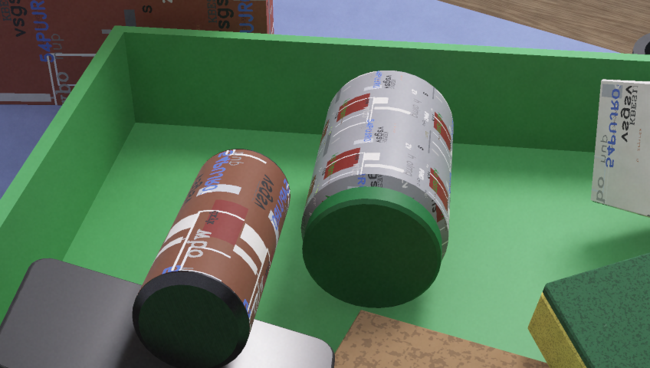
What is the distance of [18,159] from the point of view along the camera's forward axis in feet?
2.319

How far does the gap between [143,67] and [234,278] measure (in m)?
0.300

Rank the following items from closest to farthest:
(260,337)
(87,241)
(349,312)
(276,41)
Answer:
(260,337) < (349,312) < (87,241) < (276,41)

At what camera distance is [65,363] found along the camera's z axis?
45.0 centimetres

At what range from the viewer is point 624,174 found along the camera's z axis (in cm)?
58.9

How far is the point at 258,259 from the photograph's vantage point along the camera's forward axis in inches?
19.00

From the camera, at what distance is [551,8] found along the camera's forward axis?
2321 millimetres

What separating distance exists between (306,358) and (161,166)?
0.240 m

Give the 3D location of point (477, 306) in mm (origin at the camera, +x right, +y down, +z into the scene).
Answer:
(86, 69, 577)

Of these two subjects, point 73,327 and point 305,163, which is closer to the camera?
point 73,327

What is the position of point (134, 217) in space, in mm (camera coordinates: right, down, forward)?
(-120, 21, 647)

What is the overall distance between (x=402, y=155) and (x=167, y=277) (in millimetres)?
169

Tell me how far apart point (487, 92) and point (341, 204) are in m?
0.200

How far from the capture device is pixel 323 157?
586 millimetres

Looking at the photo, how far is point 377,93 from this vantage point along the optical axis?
0.611 meters

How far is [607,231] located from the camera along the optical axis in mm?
633

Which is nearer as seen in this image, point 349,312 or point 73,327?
point 73,327
